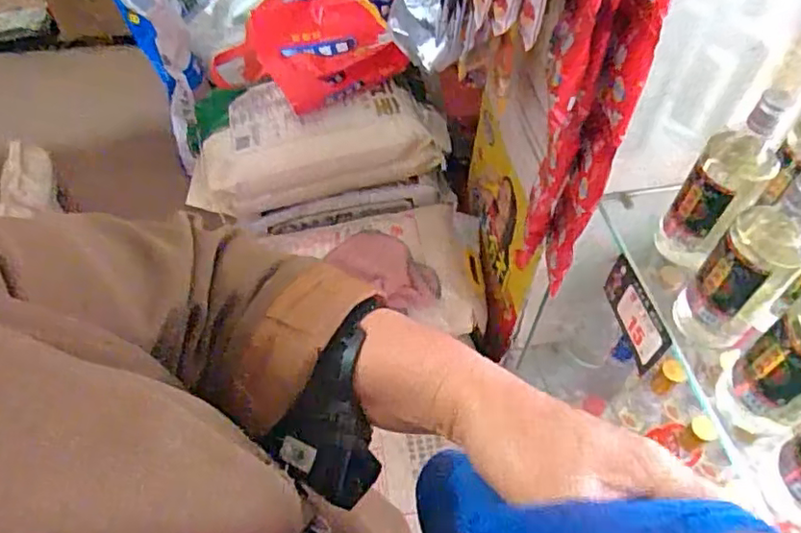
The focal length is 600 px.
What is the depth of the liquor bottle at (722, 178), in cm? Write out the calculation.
Opposite edges: (790, 96), (664, 258)
Real span ≈ 20.8 cm
Apparent span = √((790 - 664)² + (258 - 96)²) = 205 px
Distance = focal length · real span / apparent span = 600 · 20.8 / 205 = 60.9 cm
